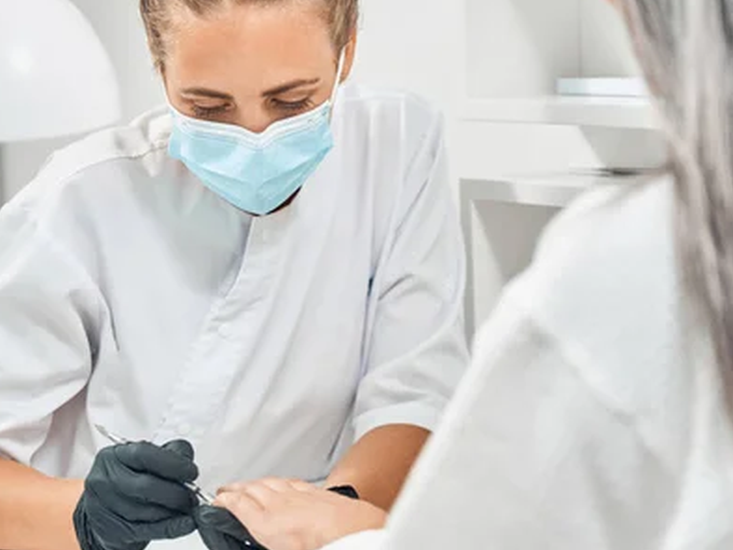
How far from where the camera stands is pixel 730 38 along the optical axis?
65 cm

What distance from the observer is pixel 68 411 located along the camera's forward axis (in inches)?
57.3

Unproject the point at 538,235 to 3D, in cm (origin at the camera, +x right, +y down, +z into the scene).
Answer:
(22, -5, 179)

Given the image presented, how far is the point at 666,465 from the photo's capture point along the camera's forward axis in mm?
650

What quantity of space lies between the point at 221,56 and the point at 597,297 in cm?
73

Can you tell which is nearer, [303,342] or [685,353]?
[685,353]

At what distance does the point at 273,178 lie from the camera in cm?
136

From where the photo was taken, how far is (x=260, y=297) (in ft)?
4.76

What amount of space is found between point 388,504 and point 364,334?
0.70 feet

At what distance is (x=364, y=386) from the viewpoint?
4.80 feet

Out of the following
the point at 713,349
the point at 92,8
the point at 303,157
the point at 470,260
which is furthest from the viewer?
the point at 92,8

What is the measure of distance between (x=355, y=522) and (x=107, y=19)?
1.43 m

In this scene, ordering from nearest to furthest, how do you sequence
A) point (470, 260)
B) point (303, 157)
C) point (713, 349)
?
1. point (713, 349)
2. point (303, 157)
3. point (470, 260)

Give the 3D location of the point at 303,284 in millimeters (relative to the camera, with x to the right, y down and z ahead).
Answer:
(-68, 10, 1466)

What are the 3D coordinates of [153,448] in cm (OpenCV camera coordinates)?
(-18, 14, 113)

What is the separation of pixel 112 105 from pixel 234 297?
0.53 m

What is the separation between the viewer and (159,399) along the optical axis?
56.4 inches

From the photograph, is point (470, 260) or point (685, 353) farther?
point (470, 260)

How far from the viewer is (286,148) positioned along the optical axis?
1.36 m

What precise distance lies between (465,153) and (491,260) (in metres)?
0.17

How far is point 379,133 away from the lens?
1.54 metres

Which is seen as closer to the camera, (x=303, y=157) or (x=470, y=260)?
(x=303, y=157)

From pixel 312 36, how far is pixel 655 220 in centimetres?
74
